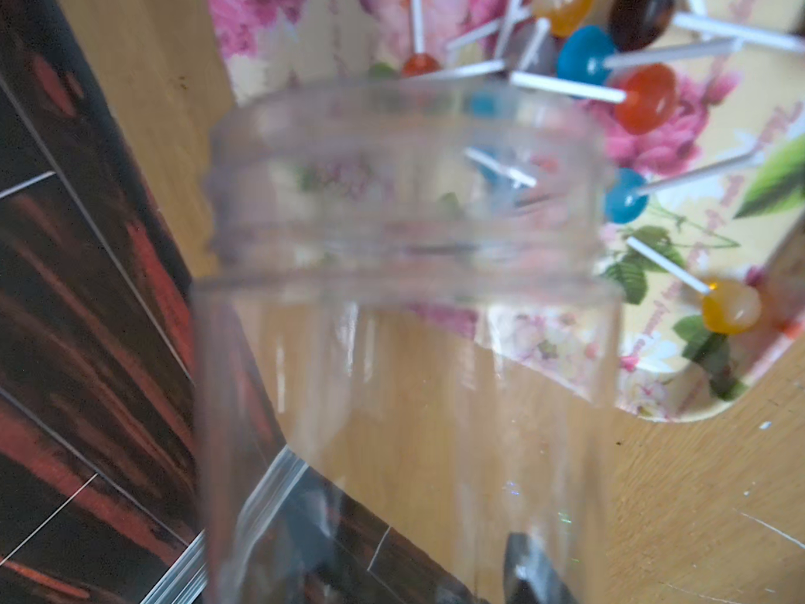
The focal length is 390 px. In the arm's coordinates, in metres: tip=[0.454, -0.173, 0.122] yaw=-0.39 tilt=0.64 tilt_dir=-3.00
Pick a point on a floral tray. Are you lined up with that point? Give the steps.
Floral tray: pixel (766, 178)
Where the gripper would land if lowered straight down: (539, 295)
Gap right in the picture ≈ 0.045 m
Gap up in the picture ≈ 0.059 m
Picture right, in the arm's axes = (cos(yaw), sin(yaw)) = (cos(-0.39), sin(-0.39)) = (0.925, -0.380)
Picture up, in the arm's axes = (-sin(yaw), cos(yaw)) = (0.380, 0.925)
Move = gap right × picture right + gap up × picture up = 0.045 × (0.925, -0.380) + 0.059 × (0.380, 0.925) = (0.064, 0.037) m
New position = tip + move = (0.454, -0.173) + (0.064, 0.037) = (0.518, -0.136) m
Length of the move = √(0.064² + 0.037²) = 0.074 m
Lined up (within 0.02 m)? 0.074 ≥ 0.02, so no
